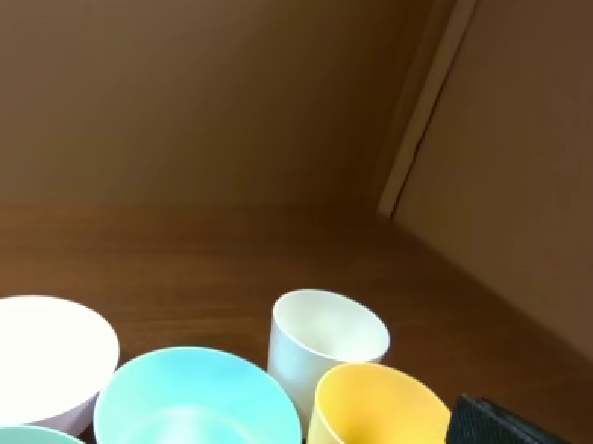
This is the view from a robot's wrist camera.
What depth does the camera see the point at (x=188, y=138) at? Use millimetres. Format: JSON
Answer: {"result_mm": 625}
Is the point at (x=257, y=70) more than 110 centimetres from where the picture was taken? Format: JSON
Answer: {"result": false}
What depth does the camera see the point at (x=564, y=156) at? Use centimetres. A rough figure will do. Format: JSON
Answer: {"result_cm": 58}
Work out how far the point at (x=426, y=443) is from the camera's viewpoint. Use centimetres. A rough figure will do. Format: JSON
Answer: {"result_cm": 28}
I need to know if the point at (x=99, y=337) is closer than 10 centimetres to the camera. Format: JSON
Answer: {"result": false}
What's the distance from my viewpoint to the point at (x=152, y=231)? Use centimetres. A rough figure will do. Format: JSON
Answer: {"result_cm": 57}
